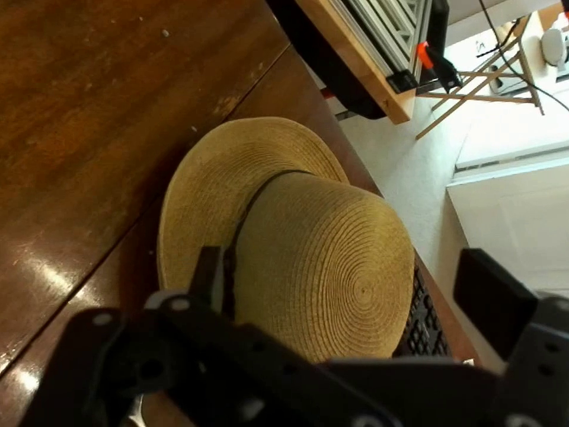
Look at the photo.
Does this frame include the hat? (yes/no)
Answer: yes
